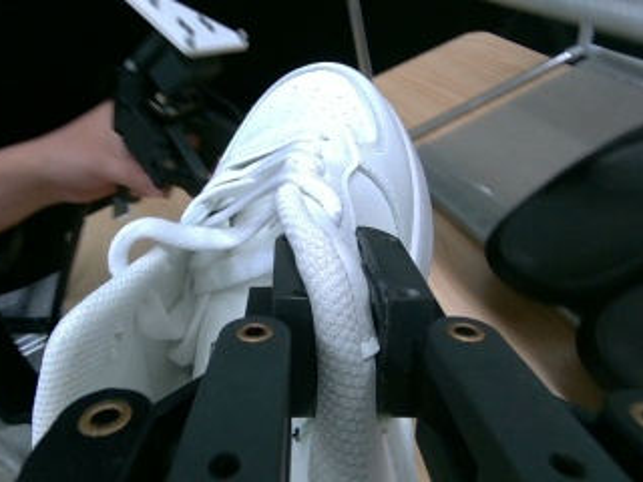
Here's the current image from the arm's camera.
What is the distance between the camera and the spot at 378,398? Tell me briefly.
Depth: 0.081 meters.
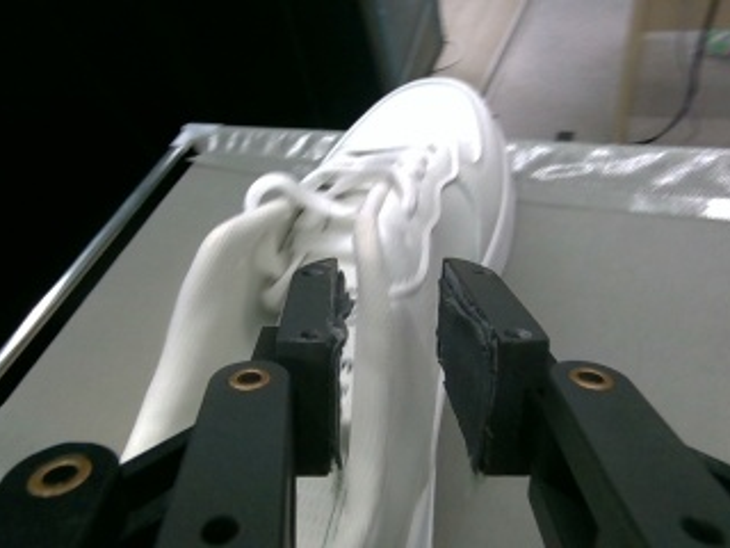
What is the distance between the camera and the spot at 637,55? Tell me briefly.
Depth: 1.200 meters.
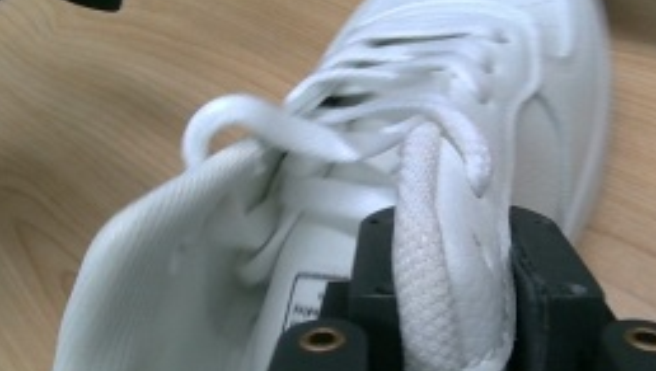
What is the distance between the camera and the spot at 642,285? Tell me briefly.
Depth: 0.153 meters.
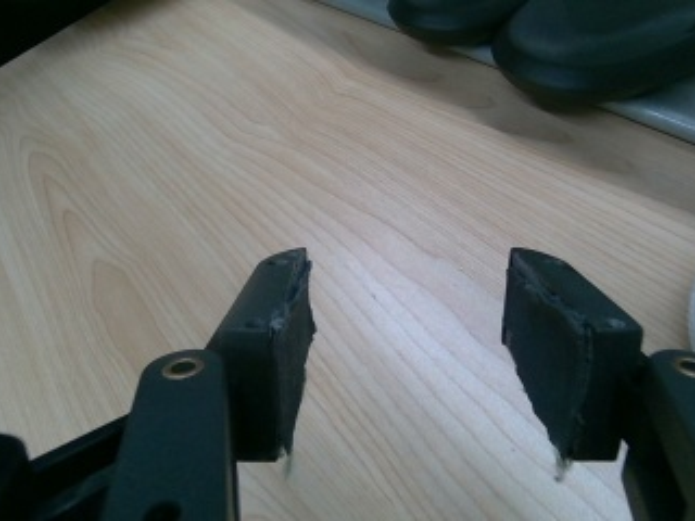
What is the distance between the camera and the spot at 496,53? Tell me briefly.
Depth: 0.235 meters.
